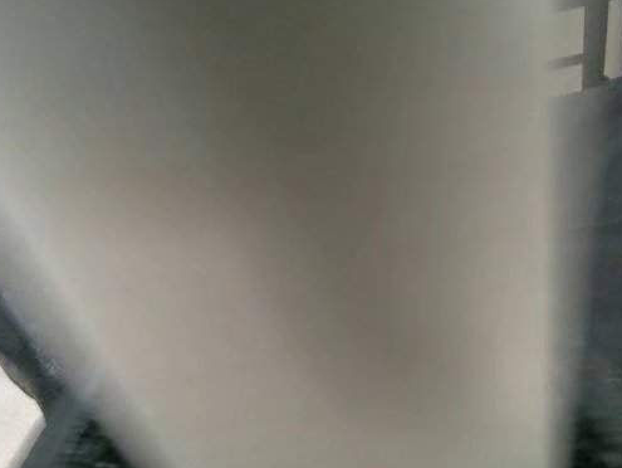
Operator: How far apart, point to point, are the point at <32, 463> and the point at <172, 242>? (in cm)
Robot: About 3.4 cm.
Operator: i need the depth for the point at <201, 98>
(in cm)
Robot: About 4.5 cm.
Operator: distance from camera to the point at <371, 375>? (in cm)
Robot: About 5.8 cm.
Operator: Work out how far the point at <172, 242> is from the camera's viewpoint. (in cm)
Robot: About 5.0 cm.
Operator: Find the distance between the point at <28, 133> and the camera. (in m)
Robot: About 0.045 m.
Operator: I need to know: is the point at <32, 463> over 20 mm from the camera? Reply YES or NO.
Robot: YES.
